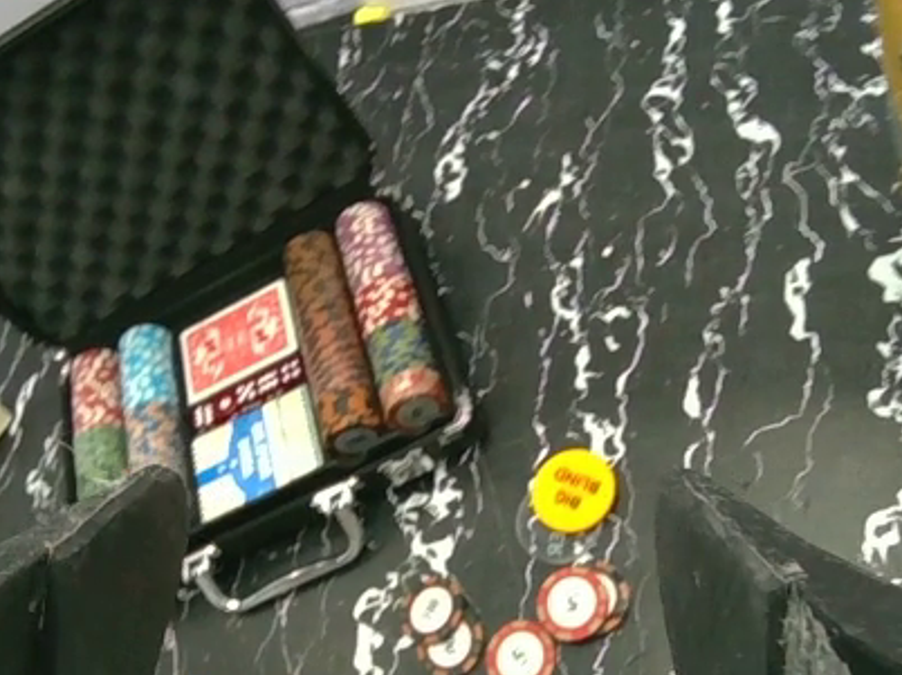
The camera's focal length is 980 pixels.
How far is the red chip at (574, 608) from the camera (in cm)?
51.6
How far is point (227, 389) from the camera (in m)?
0.669
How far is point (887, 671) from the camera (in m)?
0.069
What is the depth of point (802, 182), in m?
0.587
